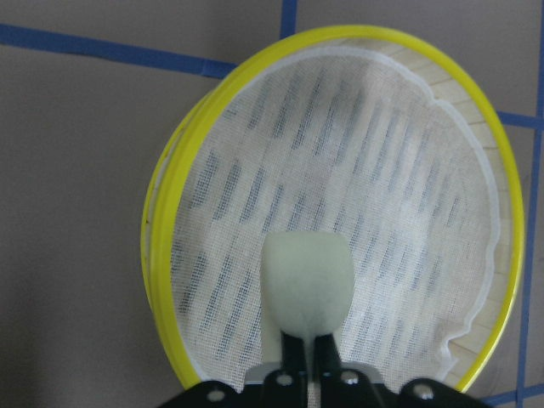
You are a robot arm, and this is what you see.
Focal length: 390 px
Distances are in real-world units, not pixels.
[INFO] direct distance the spot at (215, 210)–the spot at (229, 37): 10.2cm
[INFO] measured depth of the spot at (215, 210): 21.1cm
[INFO] camera depth of the spot at (229, 37): 22.8cm
[INFO] the spot at (50, 93) camera range: 19.5cm
[INFO] the spot at (291, 48) distance from lens: 18.2cm
[INFO] the spot at (361, 170) or the spot at (189, 179) farther away: the spot at (361, 170)
[INFO] the spot at (198, 119) distance from lens: 16.4cm
